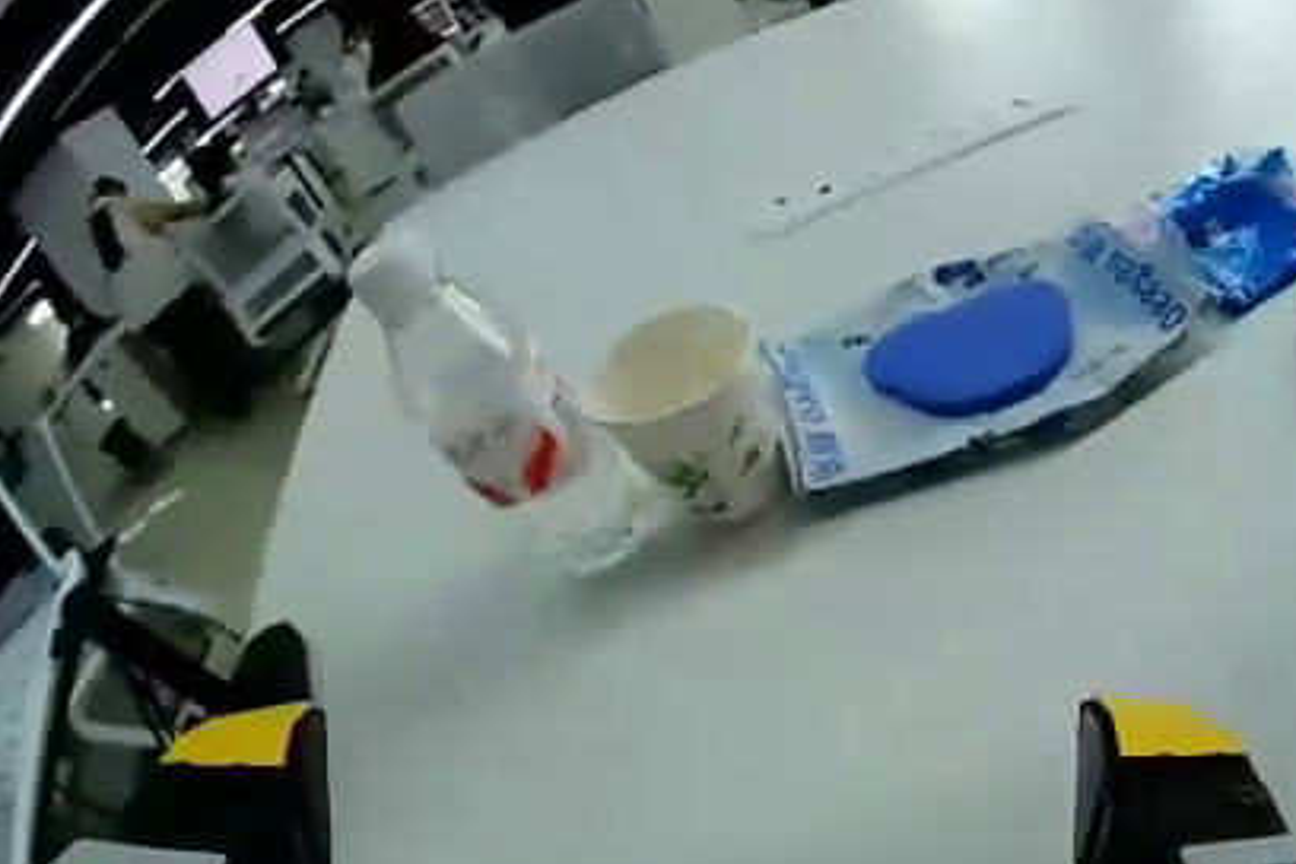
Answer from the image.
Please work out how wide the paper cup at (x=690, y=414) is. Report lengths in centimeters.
around 6.3 centimeters
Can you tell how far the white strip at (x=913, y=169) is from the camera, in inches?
around 18.0 inches
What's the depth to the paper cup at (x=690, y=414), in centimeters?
around 25.0 centimeters
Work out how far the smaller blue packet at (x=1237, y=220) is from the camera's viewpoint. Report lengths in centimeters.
around 28.0 centimeters
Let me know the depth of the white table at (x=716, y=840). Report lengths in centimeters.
around 20.4 centimeters
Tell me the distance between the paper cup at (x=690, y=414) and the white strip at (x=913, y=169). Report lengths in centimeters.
around 31.9 centimeters
